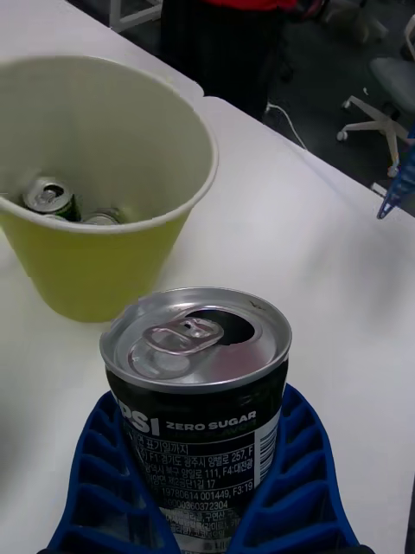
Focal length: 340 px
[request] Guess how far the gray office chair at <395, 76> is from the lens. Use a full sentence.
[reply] The depth at the gray office chair at <395, 76> is 200.4 cm.
